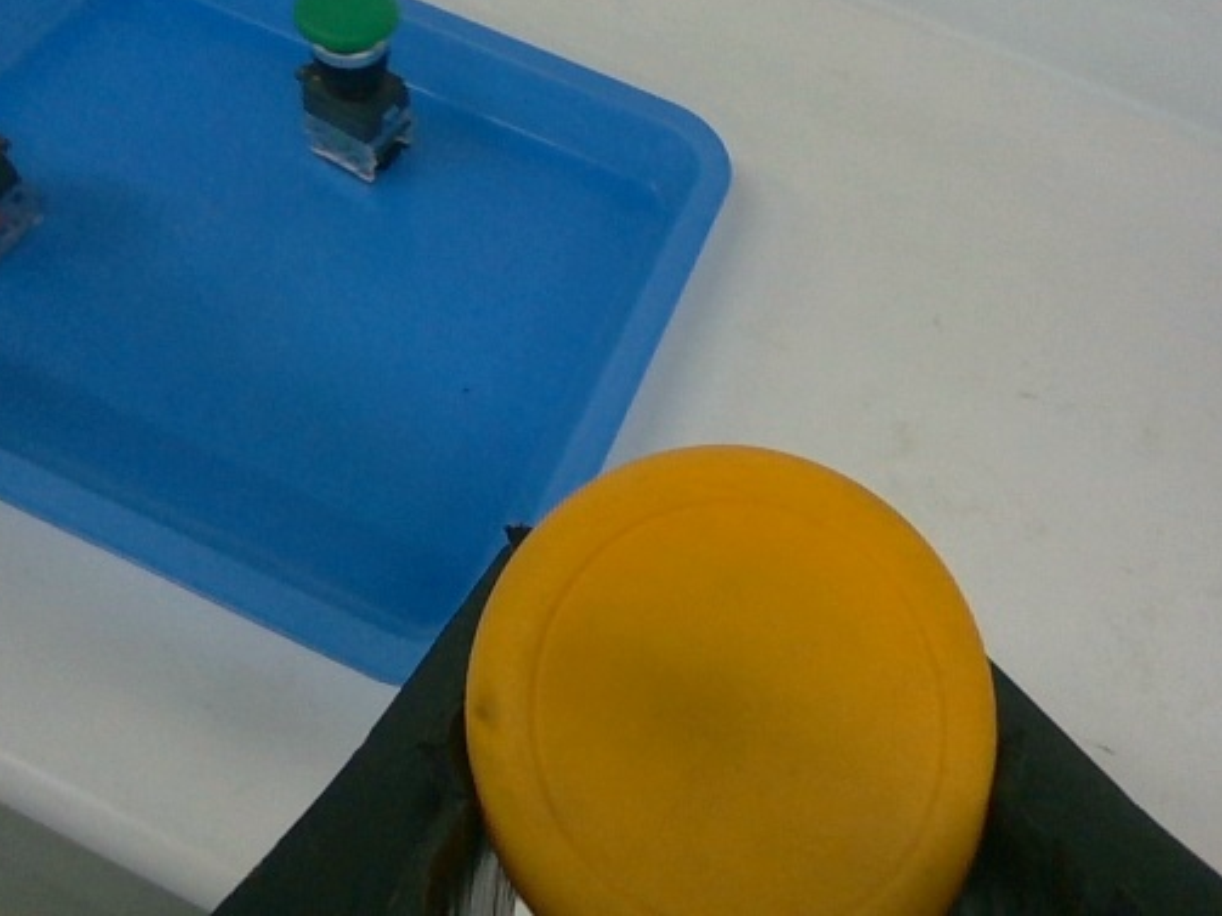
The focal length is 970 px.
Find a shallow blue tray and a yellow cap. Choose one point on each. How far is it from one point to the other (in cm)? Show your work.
Shallow blue tray: at (285, 380), depth ≈ 34.6 cm
Yellow cap: at (734, 708), depth ≈ 6.5 cm
Offset across the image ≈ 12.2 cm
Depth offset = 34.6 - 6.5 = 28.1 cm
Distance = √(offset across the image² + depth offset²) = √(12.2² + 28.1²) = 30.6 cm
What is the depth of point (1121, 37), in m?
0.500
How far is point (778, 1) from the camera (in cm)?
50.5
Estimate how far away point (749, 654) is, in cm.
6.6
